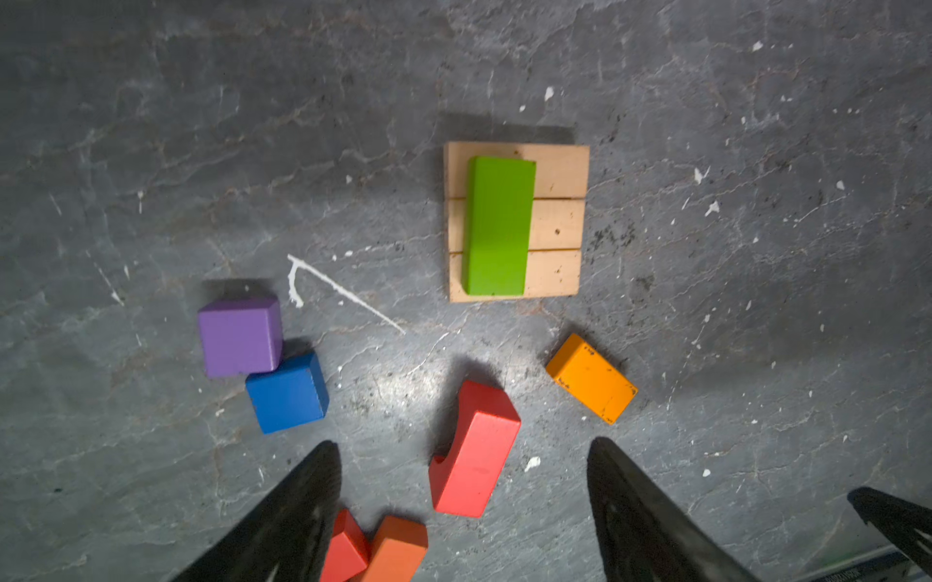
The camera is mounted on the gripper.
Which side of the blue cube at pixel (289, 395) is the inner side, facing the orange block at pixel (580, 370), in the image, left or right?
Options: right | left
right
Suppose the image were accidentally flipped horizontally. Would the purple cube at pixel (241, 326) then show up to the right or left of the green block at pixel (496, 235)?
Options: left | right
right
In image pixels, stepping by dx = x of the purple cube at pixel (241, 326) minus x of the orange block at pixel (580, 370) moves you which way, right or left?
Options: left | right
left
Which side of the image centre has room free of the blue cube at pixel (289, 395), left or right?
Options: right | left
right
